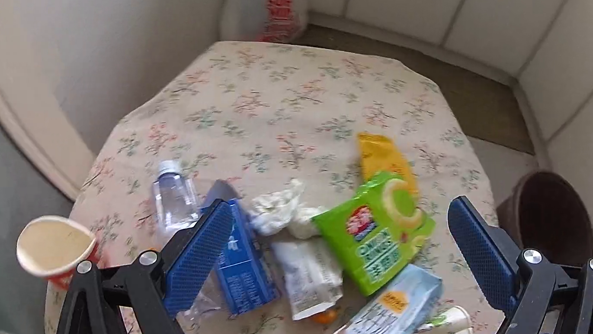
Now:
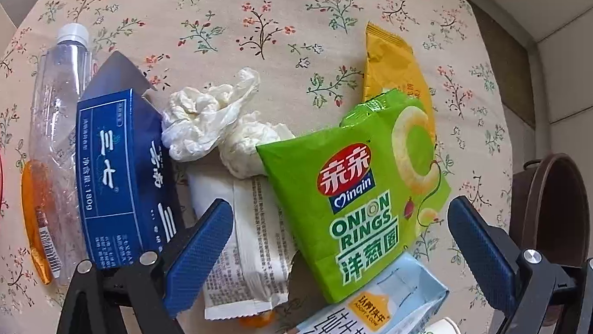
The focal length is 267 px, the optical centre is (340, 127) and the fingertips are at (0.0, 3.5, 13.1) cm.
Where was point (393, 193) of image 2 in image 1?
[390, 228]
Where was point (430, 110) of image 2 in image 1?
[411, 176]
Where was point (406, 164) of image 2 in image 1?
[395, 212]
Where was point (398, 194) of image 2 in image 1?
[394, 229]
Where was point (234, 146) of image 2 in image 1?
[296, 222]
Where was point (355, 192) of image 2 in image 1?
[367, 231]
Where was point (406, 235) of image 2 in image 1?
[406, 252]
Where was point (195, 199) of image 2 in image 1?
[279, 255]
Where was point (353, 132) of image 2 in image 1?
[359, 200]
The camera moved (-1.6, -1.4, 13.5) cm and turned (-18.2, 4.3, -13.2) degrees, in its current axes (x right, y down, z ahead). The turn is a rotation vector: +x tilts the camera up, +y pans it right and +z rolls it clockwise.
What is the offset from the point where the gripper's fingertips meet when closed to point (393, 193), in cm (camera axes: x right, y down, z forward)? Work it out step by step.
Same point in image 1: (390, 228)
Lens distortion: too large to triangulate
Depth by eye ~ 15.7 cm
Right of the camera = (x - centre x) * depth / focal length = (393 - 340) * 15.7 / 267 = 3.1 cm
Down from the camera = (y - centre y) * depth / focal length = (193 - 127) * 15.7 / 267 = 3.9 cm
From the fingertips = (right, down, depth) - fingertips = (3.1, 3.9, 15.7) - (0.0, 3.5, 13.1) = (3.1, 0.4, 2.6) cm
Would closing now pinch that exact spot? no
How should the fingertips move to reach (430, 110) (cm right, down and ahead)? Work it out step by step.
Same point in image 1: (411, 176)
Lens distortion: small
Without the rotation = (411, 176) rotated by (18.2, -4.3, 13.2) degrees = (386, 103)
Disparity in x = 386 - 430 = -44 px
Pixels from centre = 386 - 340 = 46 px
Depth = (focal length * move right - pixels from centre * move ahead) / disparity = (267 * (-1.6) - 46 * 13.5) / (-44) = (-427.2 - 621) / (-44) = -1048.2 / (-44) = 23.8 cm
Right of the camera ~ 8.4 cm
Down from the camera ~ -1.6 cm
From the fingertips = (right, down, depth) - fingertips = (8.4, -1.6, 23.8) - (0.0, 3.5, 13.1) = (8.4, -5.1, 10.7) cm
Would closing now pinch that exact spot? no
